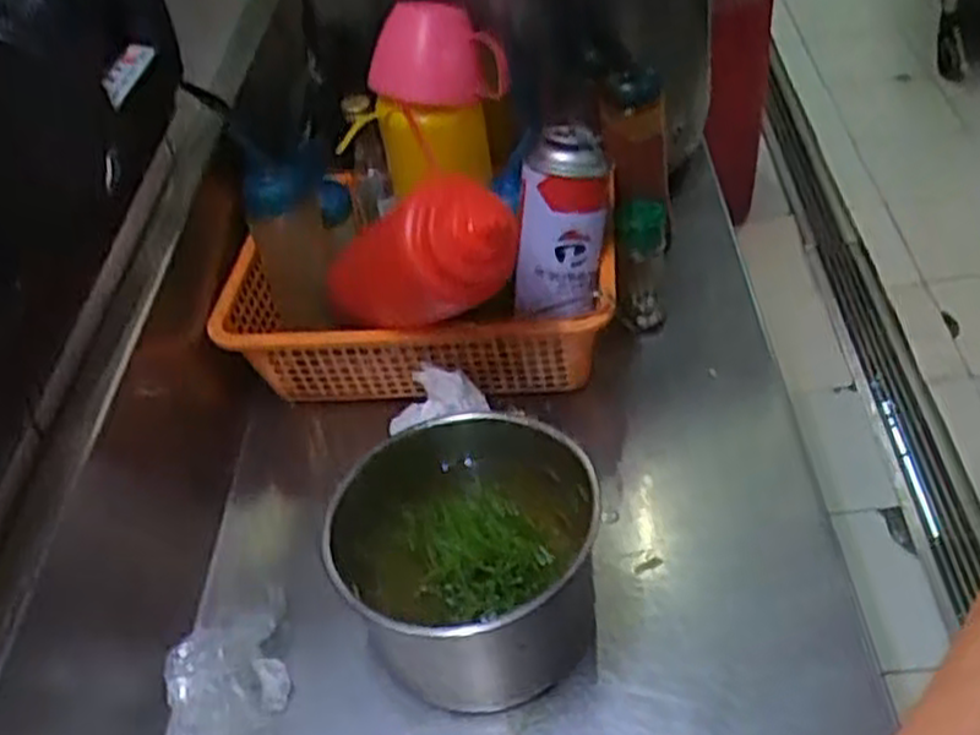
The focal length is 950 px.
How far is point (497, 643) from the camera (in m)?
0.50
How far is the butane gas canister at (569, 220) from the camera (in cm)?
67.1
